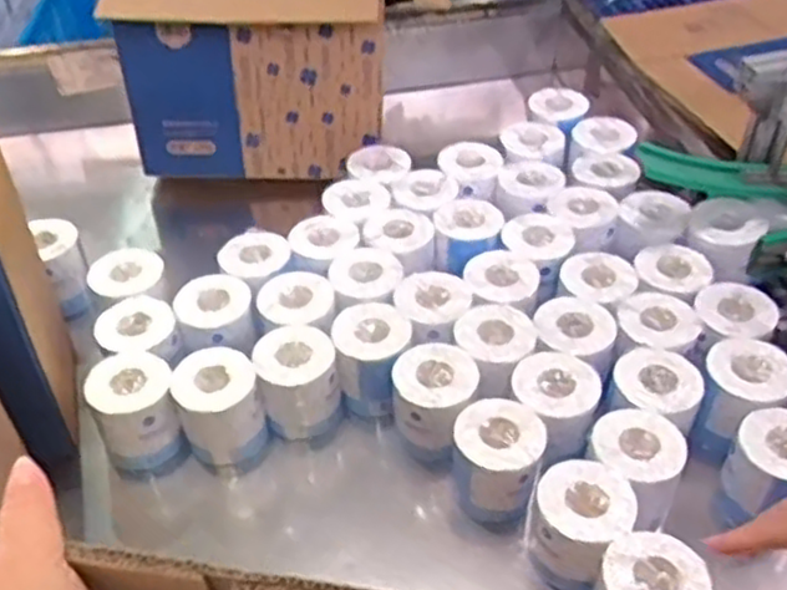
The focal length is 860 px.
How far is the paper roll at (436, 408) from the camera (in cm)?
103.0
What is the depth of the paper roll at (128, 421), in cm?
103.7
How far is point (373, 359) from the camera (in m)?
1.037
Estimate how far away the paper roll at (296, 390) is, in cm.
106.6
